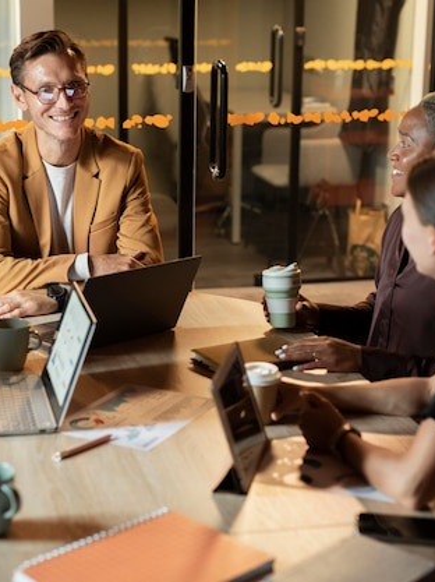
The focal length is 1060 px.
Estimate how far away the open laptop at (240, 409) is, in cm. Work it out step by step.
Edges: (237, 343), (241, 493)
Real size: about 22.4 cm
Apparent size = sqrt((241 - 237)^2 + (493 - 343)^2) = 150 px
Depth = focal length * real size / apparent size = 1060 * 22.4 / 150 = 158.3 cm
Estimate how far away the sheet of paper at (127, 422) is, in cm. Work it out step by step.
Edges: (62, 432), (211, 402)
Real size: about 27.0 cm
Apparent size = sqrt((211 - 62)^2 + (432 - 402)^2) = 152 px
Depth = focal length * real size / apparent size = 1060 * 27.0 / 152 = 188.3 cm
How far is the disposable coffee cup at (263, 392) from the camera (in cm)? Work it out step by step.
Edges: (246, 362), (268, 424)
Real size: about 11.2 cm
Apparent size = sqrt((268 - 246)^2 + (424 - 362)^2) = 66 px
Depth = focal length * real size / apparent size = 1060 * 11.2 / 66 = 179.9 cm
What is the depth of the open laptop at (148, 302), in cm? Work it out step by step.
Edges: (81, 291), (199, 265)
Real size: about 26.2 cm
Apparent size = sqrt((199 - 81)^2 + (291 - 265)^2) = 121 px
Depth = focal length * real size / apparent size = 1060 * 26.2 / 121 = 229.5 cm
